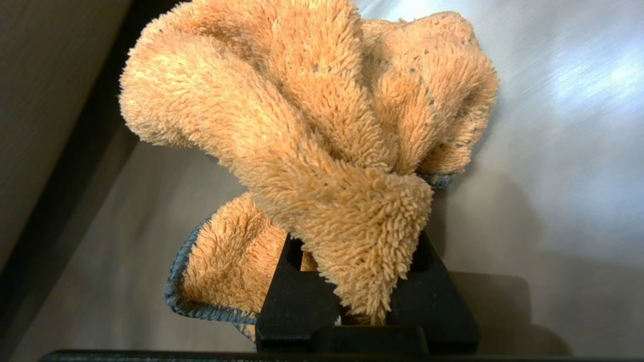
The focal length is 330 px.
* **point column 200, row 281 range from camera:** 10.9 centimetres
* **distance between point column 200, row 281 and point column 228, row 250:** 1.4 centimetres
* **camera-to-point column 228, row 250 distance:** 10.9 centimetres
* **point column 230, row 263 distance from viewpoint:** 10.9 centimetres
